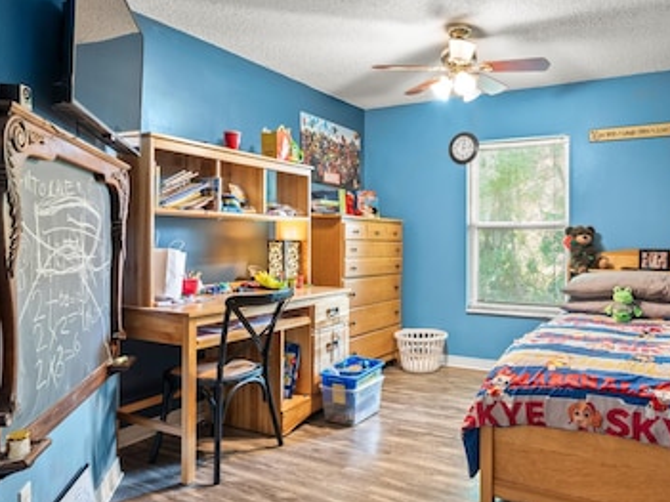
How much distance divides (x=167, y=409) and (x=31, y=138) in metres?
1.78

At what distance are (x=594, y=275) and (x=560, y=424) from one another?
1977 millimetres

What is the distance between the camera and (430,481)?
246 cm

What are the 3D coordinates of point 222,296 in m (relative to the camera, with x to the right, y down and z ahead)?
(-0.63, 0.27, 3.12)

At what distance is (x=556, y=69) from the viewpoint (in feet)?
12.3

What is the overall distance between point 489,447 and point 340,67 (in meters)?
3.05

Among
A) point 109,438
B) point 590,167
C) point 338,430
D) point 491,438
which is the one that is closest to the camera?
point 491,438

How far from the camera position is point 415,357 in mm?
4514

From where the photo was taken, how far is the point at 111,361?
7.90 ft

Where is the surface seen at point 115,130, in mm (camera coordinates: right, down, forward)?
(-917, -519, 2363)

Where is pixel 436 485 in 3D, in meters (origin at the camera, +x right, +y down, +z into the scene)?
(0.51, 1.15, 2.42)

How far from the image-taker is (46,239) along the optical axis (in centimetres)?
178

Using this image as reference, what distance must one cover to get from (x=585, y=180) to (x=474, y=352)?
185 centimetres

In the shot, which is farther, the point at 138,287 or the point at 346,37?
the point at 346,37

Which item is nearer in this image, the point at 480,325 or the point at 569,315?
the point at 569,315

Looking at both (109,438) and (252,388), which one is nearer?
(109,438)

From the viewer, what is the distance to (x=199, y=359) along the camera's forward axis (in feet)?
10.4

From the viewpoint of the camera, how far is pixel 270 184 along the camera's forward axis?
3934mm

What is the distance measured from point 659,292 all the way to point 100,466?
11.1 feet

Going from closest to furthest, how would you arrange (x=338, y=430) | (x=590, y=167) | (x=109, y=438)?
(x=109, y=438), (x=338, y=430), (x=590, y=167)

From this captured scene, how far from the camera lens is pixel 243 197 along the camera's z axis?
3.47 metres

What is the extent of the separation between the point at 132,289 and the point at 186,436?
0.82 metres

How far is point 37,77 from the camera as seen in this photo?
1851mm
